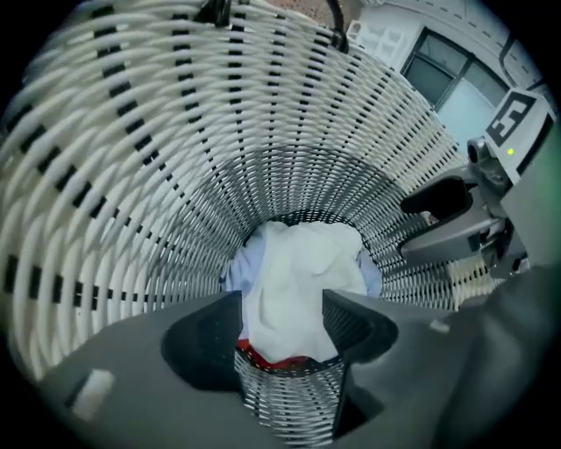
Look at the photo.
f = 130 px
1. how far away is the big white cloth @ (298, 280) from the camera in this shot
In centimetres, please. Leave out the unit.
21
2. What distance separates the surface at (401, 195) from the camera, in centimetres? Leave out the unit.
19
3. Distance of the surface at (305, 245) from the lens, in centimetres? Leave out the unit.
22
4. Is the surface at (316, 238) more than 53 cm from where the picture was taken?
No.
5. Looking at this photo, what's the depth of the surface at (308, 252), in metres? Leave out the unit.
0.22
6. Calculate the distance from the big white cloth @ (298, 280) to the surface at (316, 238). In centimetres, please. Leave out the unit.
8
